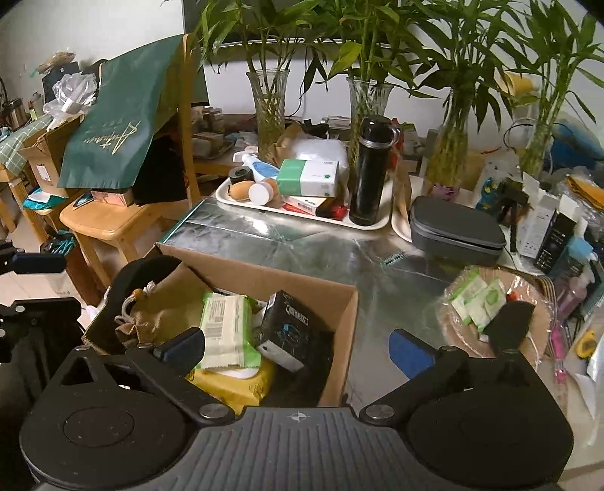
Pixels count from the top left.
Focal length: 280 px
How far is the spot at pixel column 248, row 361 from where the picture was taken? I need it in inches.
9.6 inches
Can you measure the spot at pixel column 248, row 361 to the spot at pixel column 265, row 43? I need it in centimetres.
64.6 centimetres
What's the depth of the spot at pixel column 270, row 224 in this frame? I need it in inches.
24.5 inches
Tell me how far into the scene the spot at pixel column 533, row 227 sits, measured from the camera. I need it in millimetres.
469 millimetres
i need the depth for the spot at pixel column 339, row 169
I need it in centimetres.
62.0 centimetres
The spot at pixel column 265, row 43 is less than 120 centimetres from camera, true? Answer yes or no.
Yes
